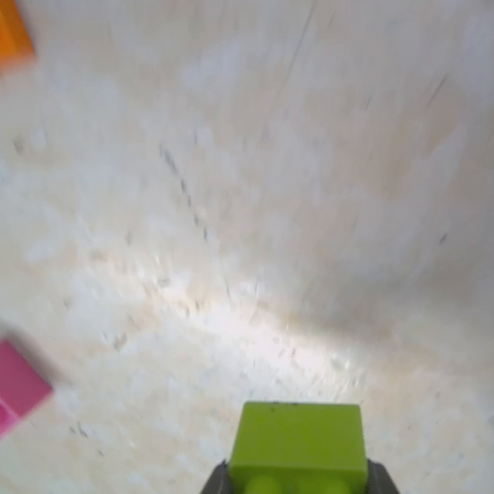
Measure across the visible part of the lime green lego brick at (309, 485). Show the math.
True span ≈ 2.9 cm
Endpoints: (233, 484), (365, 487)
Span in the image = √((365 − 233)² + (487 − 484)²) = 132 px
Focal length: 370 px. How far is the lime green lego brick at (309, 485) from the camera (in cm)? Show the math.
Distance = focal length × true span / span in the image = 370 × 2.9 / 132 = 8.1 cm
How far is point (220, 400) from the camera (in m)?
0.158
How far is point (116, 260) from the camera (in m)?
0.145
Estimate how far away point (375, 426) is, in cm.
15.4
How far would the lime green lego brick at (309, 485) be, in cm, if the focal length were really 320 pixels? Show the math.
Distance = focal length × true span / span in the image = 320 × 2.9 / 132 = 7.0 cm
